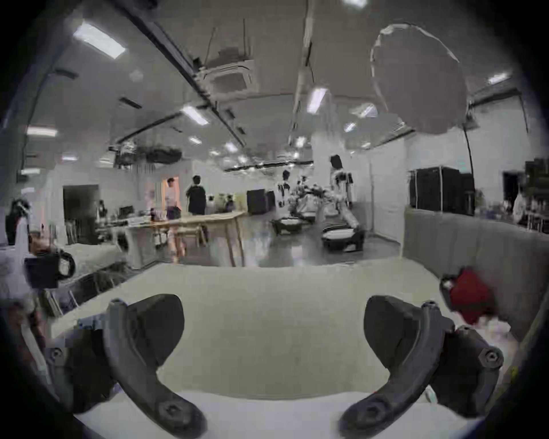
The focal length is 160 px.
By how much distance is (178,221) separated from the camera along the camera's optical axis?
6.275 ft

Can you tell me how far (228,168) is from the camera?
795.1 centimetres

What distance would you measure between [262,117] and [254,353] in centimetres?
819.7

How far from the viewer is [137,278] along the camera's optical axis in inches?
33.47

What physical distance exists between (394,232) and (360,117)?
21.731ft

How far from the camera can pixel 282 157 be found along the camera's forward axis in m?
8.105

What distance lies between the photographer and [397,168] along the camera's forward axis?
2.058 meters

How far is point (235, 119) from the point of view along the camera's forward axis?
6678mm

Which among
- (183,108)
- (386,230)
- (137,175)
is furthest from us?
(137,175)

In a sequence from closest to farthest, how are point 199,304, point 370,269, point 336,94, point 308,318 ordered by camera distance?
point 308,318
point 199,304
point 370,269
point 336,94

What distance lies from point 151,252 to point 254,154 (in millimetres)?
7246

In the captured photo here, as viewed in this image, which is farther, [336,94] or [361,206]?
[336,94]

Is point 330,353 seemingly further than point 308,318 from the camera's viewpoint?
No

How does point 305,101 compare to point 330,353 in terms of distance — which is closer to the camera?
point 330,353

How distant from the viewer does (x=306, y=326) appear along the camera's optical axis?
49.8 cm

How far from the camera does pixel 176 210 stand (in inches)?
92.86

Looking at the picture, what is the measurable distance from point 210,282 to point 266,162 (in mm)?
8061

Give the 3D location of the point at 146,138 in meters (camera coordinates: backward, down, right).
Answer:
(-5.317, -3.771, -5.917)

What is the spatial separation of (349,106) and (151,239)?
325.56 inches

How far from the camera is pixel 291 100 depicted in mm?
5407

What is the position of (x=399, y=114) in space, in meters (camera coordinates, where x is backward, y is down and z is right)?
(-0.848, -0.830, 0.985)

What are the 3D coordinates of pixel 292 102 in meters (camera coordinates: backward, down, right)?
(-5.545, -4.858, 0.724)

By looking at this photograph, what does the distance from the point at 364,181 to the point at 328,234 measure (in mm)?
1658
